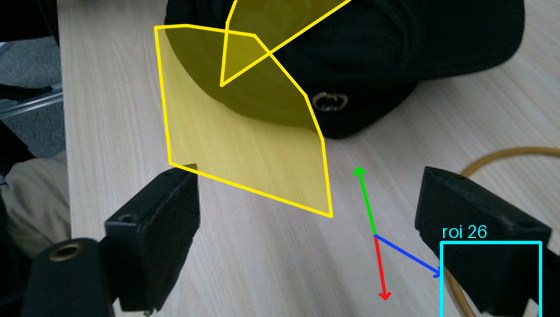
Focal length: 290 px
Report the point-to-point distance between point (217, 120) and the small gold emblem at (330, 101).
Straight line: 100 millimetres.
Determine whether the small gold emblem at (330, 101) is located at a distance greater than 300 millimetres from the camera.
No
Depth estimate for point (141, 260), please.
Maybe 63 millimetres.
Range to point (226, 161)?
It's roughly 226 millimetres from the lens.
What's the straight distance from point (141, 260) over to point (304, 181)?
Straight line: 160 millimetres.
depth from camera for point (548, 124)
Its depth is about 226 millimetres.
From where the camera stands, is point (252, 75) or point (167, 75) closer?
The nearer one is point (252, 75).
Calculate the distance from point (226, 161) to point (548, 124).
Somewhere around 257 millimetres.
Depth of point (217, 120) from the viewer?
I'd say 245 millimetres.
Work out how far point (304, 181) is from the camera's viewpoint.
I'd estimate 215 millimetres.
